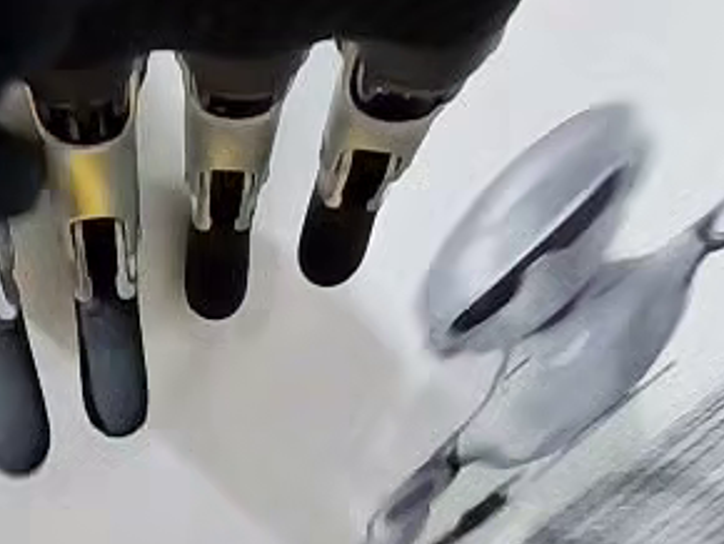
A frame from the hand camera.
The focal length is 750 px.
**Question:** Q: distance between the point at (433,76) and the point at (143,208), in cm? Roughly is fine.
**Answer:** 5

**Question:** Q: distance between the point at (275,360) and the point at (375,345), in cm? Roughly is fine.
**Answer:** 3

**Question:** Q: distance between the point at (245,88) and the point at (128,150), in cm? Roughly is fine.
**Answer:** 2

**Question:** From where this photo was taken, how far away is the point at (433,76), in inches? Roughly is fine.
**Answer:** 4

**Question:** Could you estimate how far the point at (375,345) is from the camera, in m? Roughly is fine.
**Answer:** 0.21

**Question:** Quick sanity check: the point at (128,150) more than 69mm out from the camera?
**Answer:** yes

